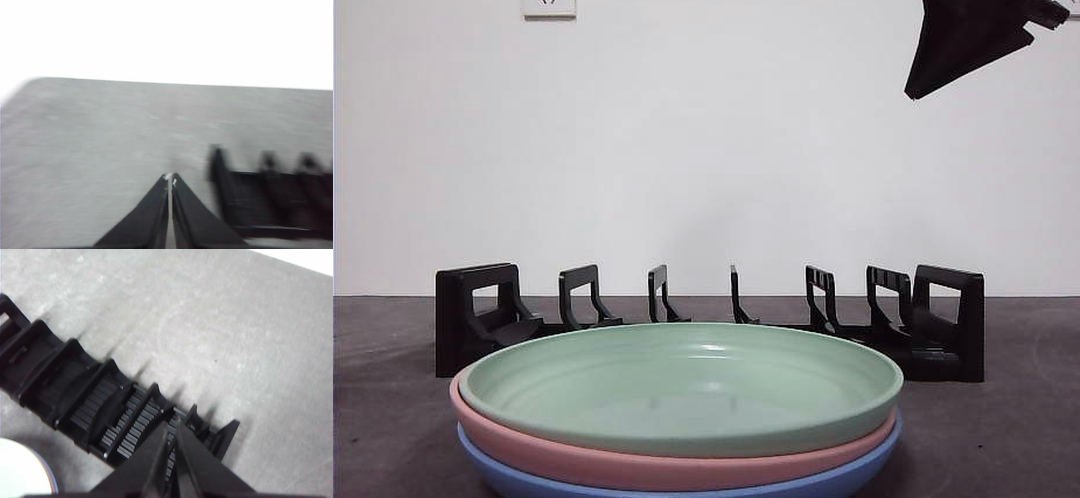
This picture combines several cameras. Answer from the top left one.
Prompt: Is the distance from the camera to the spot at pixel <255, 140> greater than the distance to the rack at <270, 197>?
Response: Yes

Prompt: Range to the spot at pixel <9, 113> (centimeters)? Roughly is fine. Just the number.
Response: 56

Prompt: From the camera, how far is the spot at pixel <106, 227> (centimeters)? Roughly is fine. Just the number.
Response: 34

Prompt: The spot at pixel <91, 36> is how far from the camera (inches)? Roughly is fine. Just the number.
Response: 26

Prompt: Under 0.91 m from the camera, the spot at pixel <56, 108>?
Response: Yes

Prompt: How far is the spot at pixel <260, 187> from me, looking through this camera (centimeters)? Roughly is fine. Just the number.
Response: 41

